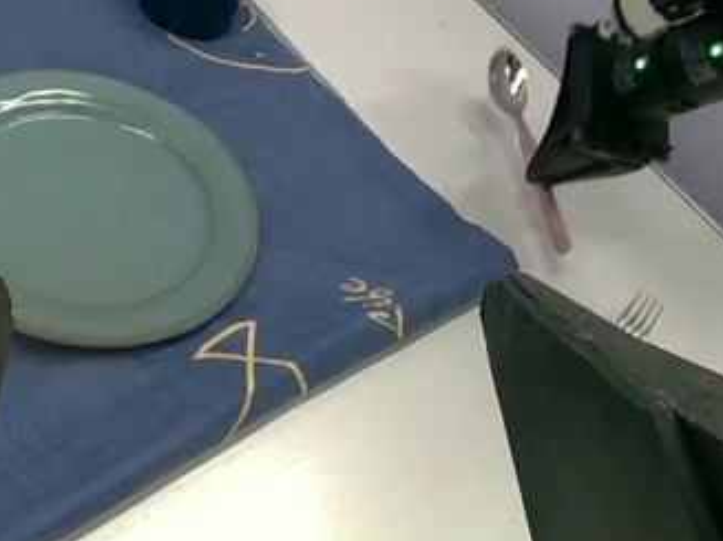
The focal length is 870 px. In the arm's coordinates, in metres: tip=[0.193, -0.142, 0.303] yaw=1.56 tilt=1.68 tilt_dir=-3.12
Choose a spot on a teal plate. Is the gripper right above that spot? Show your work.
Teal plate: at (65, 184)
Spot straight below the gripper: below the picture
Error right in the picture ≈ -0.033 m
Error up in the picture ≈ 0.291 m
Picture right, in the arm's axes = (cos(yaw), sin(yaw)) = (cos(1.56), sin(1.56)) = (0.011, 1.000)
Picture up, in the arm's axes = (-sin(yaw), cos(yaw)) = (-1.000, 0.011)
Move = error right · picture right + error up · picture up = -0.033 · (0.011, 1.000) + 0.291 · (-1.000, 0.011) = (-0.291, -0.030) m
New position = tip + move = (0.193, -0.142) + (-0.291, -0.030) = (-0.098, -0.172) m
Length of the move = √((-0.291)² + (-0.030)²) = 0.293 m
Lined up (within 0.02 m)? 0.293 ≥ 0.02, so no
